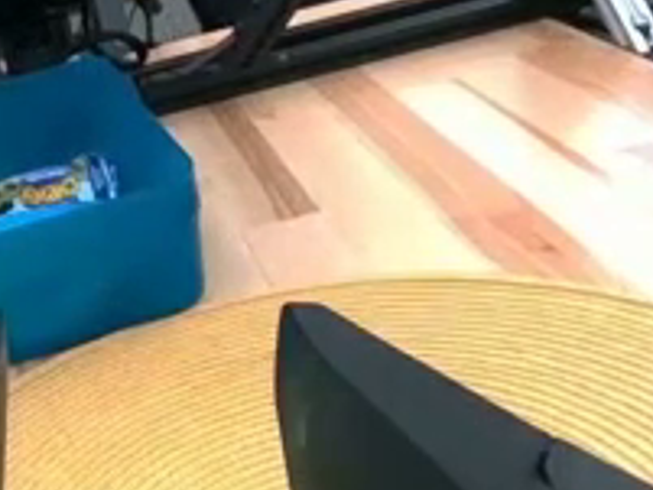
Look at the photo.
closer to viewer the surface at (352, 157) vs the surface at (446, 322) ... the surface at (446, 322)
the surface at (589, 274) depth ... 47.8 cm
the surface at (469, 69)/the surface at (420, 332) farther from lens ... the surface at (469, 69)
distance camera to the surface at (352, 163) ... 61.8 cm
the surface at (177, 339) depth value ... 46.7 cm
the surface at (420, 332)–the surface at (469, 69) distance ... 32.4 cm
